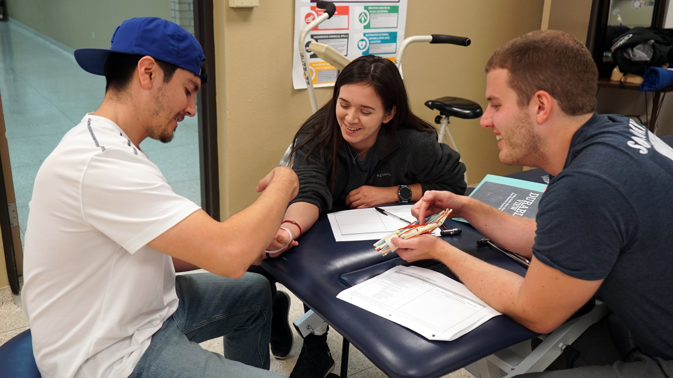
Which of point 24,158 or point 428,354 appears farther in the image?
point 24,158

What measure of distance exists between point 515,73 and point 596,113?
0.69ft

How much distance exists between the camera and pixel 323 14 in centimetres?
233

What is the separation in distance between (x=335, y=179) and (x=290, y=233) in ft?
1.48

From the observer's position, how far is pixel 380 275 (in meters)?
1.20

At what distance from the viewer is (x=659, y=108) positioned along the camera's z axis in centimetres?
345

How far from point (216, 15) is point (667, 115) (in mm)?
3414

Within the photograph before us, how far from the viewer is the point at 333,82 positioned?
2811 mm

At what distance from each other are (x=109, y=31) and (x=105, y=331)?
1963 millimetres

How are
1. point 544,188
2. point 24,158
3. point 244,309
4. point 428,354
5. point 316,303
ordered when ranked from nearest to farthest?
point 428,354
point 316,303
point 244,309
point 544,188
point 24,158

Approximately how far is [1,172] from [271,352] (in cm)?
137

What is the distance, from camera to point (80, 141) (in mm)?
1000

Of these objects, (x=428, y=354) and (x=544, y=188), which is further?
(x=544, y=188)

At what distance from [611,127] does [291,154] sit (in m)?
1.01

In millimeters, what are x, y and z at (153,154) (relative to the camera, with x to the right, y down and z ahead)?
(-1196, -229, 3359)

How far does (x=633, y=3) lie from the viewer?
3.51 meters

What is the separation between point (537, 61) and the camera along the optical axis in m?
1.08

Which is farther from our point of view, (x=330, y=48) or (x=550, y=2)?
(x=550, y=2)

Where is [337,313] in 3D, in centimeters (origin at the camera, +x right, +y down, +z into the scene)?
(0, 26, 105)

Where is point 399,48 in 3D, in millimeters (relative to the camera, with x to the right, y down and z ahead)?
(311, -692, 2527)

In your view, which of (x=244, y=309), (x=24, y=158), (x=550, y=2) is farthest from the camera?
(x=550, y=2)

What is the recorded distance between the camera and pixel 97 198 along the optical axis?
964 mm

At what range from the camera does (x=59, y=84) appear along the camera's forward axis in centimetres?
327
